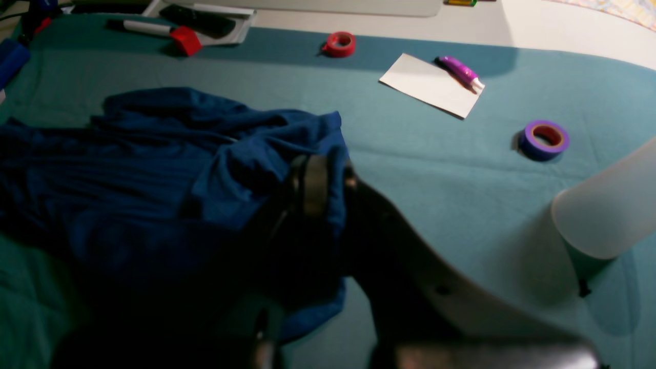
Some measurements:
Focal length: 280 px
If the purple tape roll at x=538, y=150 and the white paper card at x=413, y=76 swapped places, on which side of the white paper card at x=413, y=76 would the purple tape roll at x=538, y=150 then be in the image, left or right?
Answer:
Left.
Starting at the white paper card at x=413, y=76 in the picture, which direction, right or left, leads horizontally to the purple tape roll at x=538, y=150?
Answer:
Right.
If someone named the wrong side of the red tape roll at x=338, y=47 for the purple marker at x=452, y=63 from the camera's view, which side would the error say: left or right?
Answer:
Left.
